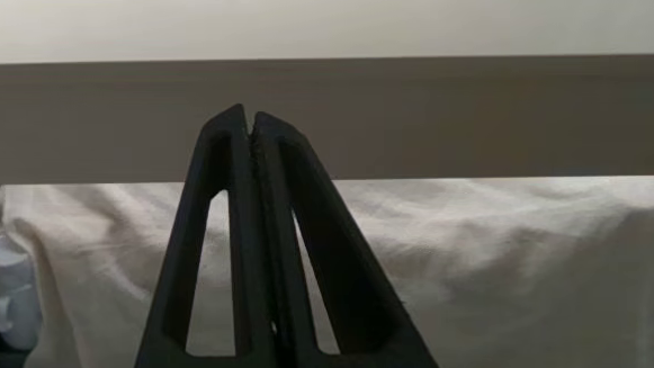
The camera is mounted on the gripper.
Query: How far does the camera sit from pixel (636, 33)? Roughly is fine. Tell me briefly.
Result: It's about 447 mm away.
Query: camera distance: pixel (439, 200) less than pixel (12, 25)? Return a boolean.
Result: False
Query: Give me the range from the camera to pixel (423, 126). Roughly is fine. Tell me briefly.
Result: Maybe 451 mm.
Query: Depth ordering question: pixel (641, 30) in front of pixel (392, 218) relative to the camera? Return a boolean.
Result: True
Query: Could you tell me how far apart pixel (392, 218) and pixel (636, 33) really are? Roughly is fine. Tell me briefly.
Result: Somewhere around 351 mm.
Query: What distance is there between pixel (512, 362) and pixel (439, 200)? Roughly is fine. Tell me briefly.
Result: It comes to 180 mm.
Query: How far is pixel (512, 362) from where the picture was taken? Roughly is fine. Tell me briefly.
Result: Estimated at 789 mm.
